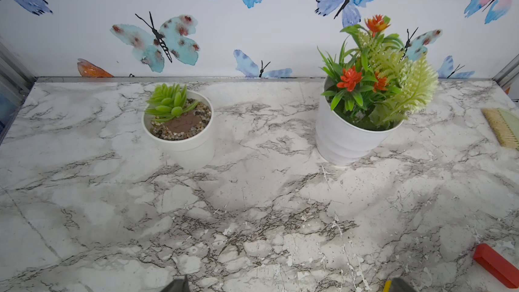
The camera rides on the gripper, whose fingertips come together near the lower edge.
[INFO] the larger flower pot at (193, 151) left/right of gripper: Left
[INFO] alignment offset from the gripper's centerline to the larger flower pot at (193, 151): Left by 5.2 inches, then down by 0.9 inches
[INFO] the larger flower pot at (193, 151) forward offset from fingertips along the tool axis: 8.5 inches
